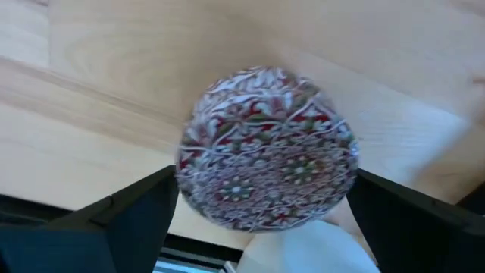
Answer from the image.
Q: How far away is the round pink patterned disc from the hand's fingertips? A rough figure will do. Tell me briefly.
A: Roughly 3 centimeters.
